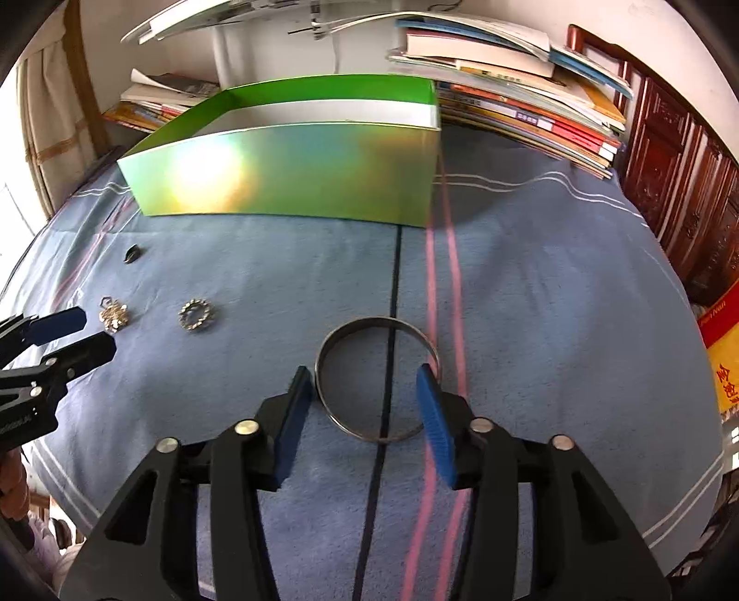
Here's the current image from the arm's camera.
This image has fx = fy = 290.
the point at [347, 512] z-depth:
9 cm
closer: the point at [360, 475] or the point at [176, 306]:
The point at [360, 475]
greater camera distance (the point at [491, 136], the point at [318, 166]):
The point at [491, 136]
sensor-to-point at [529, 133] distance:
27 cm
lens-to-point at [403, 142] distance:
14 cm
the point at [491, 136] distance from the point at [360, 475]:
35 cm
estimated 3D distance, the point at [529, 133] to the point at [176, 306]:
41 cm
